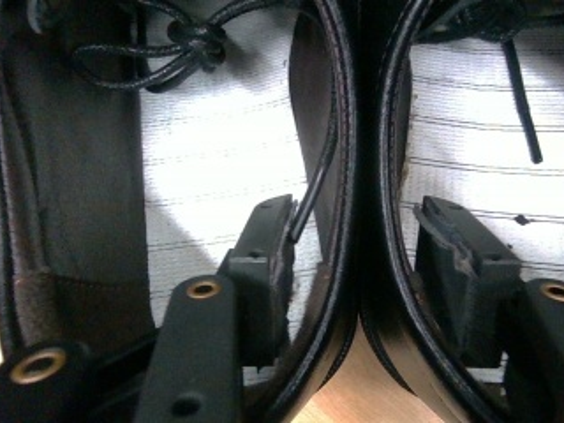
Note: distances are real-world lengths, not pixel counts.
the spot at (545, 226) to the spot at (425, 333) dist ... 4.8 in
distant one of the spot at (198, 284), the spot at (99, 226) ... the spot at (99, 226)
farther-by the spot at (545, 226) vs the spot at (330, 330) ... 3.0 in
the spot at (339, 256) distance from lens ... 3.1 in
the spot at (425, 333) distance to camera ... 2.7 in
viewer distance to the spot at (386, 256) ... 3.0 in
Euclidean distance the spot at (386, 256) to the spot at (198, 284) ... 1.4 in
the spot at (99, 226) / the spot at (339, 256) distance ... 3.3 in
